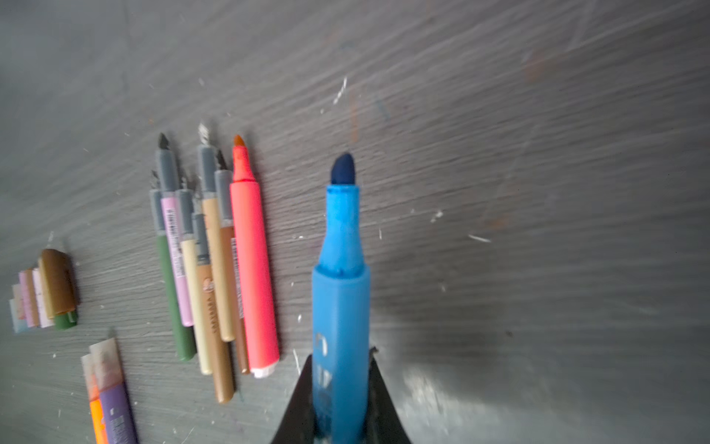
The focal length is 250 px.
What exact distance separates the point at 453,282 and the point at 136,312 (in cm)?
23.6

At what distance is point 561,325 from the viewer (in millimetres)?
89

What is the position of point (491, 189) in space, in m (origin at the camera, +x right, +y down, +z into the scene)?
(0.058, -0.013, 0.097)

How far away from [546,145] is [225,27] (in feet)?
0.584

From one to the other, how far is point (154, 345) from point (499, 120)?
0.258m

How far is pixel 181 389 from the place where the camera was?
179 mm

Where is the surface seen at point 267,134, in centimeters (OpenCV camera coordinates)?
(-4.2, -4.7, 14.0)

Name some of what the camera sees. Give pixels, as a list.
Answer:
- uncapped blue pen [341,303]

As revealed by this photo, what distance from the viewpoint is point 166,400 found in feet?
0.613

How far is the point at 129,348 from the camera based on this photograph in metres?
0.206

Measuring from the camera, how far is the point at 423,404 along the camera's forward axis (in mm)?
110

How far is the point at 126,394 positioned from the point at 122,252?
0.374 ft

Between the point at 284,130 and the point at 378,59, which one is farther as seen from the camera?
the point at 284,130

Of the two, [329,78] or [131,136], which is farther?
[131,136]

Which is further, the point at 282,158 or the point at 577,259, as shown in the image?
the point at 282,158

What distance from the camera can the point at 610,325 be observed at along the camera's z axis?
8.4 centimetres

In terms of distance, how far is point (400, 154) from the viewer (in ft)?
0.363

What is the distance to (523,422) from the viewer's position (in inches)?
3.72
